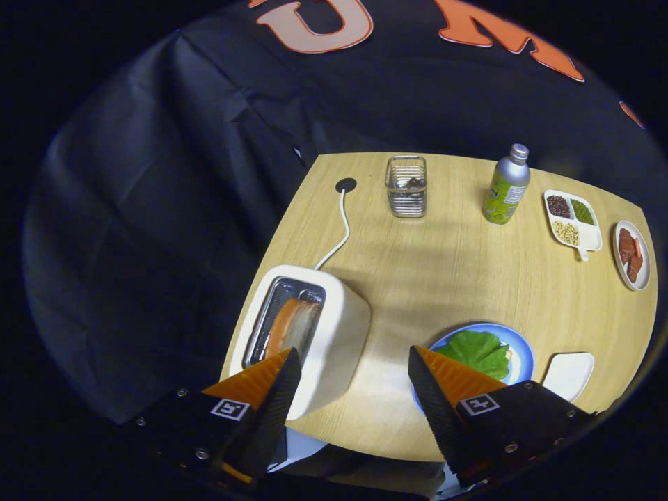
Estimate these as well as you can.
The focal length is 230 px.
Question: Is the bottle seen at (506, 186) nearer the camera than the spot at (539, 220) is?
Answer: Yes

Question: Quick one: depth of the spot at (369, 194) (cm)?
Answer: 53.5 cm

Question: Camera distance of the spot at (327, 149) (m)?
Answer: 0.915 m

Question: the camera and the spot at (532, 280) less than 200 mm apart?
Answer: No

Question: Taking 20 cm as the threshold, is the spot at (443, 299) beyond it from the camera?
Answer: Yes

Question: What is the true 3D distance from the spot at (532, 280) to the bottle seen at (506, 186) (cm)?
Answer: 20.3 cm

